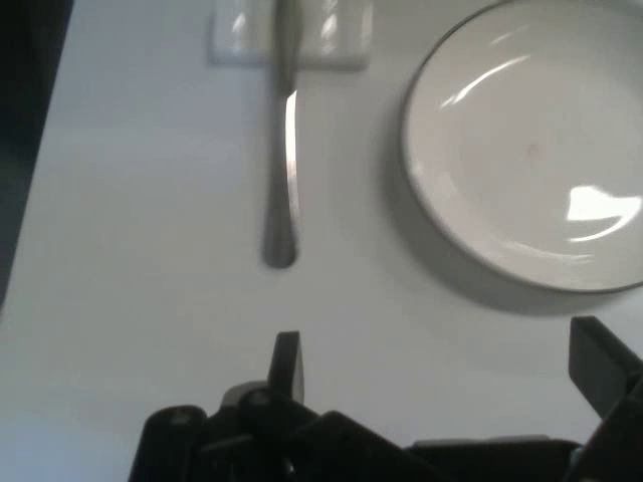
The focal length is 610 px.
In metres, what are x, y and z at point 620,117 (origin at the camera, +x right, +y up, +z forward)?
(0.176, 0.072, 0.362)

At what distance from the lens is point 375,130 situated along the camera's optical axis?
1.260 ft

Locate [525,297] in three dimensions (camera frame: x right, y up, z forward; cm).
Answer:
(11.6, -3.3, 34.8)

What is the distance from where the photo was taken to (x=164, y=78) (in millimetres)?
411

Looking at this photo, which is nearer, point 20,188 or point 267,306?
point 267,306

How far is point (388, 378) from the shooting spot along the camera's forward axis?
345mm

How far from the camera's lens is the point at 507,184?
0.358 metres

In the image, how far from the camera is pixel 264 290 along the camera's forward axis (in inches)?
14.39

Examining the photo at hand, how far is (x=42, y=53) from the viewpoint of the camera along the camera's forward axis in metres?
0.527

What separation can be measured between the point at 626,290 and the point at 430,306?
10.8 centimetres

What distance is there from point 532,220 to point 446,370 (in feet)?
0.326

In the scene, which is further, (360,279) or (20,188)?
(20,188)

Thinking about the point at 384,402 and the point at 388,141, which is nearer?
the point at 384,402

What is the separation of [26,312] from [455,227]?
26.5 cm

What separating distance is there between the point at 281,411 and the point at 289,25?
0.316 metres

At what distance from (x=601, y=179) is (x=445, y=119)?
96 millimetres

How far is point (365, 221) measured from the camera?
1.212ft

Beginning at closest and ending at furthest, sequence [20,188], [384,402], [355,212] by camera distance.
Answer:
1. [384,402]
2. [355,212]
3. [20,188]

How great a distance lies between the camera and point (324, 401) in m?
0.346

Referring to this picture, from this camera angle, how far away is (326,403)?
0.345 metres

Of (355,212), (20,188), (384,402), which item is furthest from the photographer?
(20,188)

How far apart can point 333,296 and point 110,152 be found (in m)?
0.177

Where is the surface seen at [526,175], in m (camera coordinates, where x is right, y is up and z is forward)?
(0.120, 0.038, 0.359)
